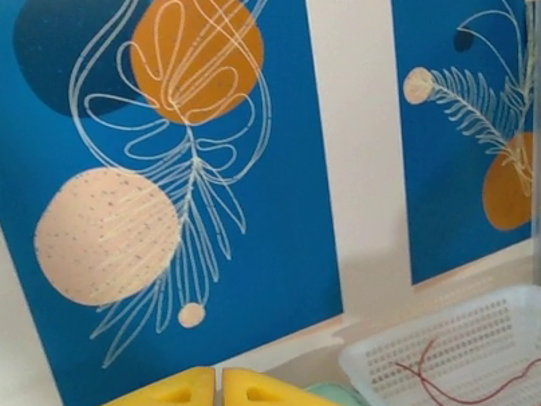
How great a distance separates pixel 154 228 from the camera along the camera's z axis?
63.6cm

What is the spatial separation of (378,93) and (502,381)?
45.4 centimetres

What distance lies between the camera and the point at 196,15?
1.943 ft

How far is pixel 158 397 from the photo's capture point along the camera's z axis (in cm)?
7.9

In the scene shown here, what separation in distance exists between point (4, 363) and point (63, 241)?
0.165 m

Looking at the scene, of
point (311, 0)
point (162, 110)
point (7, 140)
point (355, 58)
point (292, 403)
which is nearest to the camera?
point (292, 403)

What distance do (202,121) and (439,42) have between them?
1.183 feet

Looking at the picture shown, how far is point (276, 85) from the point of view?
66.0cm

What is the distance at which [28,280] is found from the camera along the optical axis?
58.2 cm

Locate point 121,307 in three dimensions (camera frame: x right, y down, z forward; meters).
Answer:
(-0.187, 0.131, 0.643)

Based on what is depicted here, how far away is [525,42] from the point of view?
2.705 ft

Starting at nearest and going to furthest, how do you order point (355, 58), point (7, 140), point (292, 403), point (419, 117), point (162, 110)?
point (292, 403), point (7, 140), point (162, 110), point (355, 58), point (419, 117)

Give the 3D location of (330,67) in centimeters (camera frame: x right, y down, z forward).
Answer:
(7.5, -17.4, 68.8)

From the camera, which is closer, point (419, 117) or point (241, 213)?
point (241, 213)

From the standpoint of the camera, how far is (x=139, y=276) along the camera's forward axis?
64.4cm

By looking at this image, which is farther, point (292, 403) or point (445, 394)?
point (445, 394)

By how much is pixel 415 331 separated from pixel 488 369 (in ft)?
0.434

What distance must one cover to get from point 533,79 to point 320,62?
15.00 inches

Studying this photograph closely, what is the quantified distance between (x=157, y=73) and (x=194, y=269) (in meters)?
0.252

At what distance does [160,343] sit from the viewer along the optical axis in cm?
68.1

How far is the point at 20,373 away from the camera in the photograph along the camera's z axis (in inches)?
23.84

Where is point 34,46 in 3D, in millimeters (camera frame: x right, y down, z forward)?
(-246, -164, 523)
